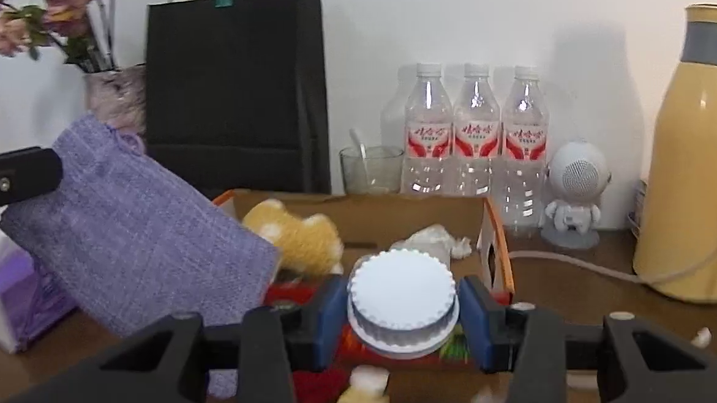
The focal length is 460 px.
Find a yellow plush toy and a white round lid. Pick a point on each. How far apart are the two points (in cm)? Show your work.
Yellow plush toy: at (294, 227), depth ≈ 42.5 cm
White round lid: at (403, 298), depth ≈ 13.7 cm
Gap in the image plane ≈ 10.4 cm
Depth gap = 42.5 − 13.7 = 28.8 cm
Total distance = √(gap in the image plane² + depth gap²) = √(10.4² + 28.8²) = 30.6 cm
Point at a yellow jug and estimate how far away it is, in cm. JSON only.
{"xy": [708, 154], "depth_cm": 38.2}
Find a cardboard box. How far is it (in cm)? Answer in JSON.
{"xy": [420, 212], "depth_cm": 54.6}
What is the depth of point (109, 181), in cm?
19.4
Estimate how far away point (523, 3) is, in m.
0.569
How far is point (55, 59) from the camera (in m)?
0.714
